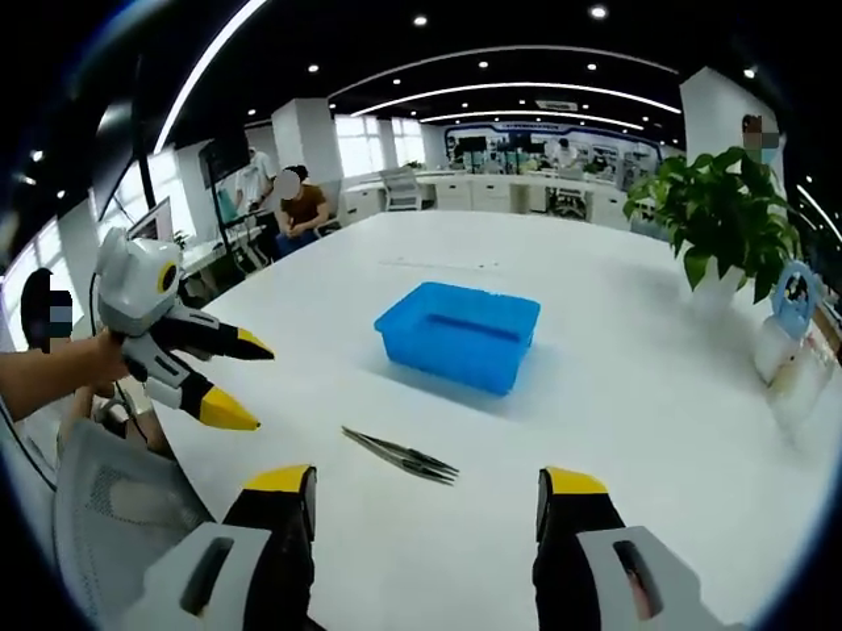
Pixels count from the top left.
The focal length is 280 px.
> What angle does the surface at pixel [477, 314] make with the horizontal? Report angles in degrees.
around 79°
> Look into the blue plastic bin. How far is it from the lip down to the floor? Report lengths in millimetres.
around 48 millimetres
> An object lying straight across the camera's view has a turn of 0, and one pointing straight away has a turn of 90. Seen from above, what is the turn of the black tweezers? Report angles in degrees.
around 31°
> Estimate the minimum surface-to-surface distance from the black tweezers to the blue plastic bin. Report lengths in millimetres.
around 87 millimetres
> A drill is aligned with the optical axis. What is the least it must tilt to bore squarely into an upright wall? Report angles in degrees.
around 32°
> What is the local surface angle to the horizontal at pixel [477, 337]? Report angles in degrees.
around 3°
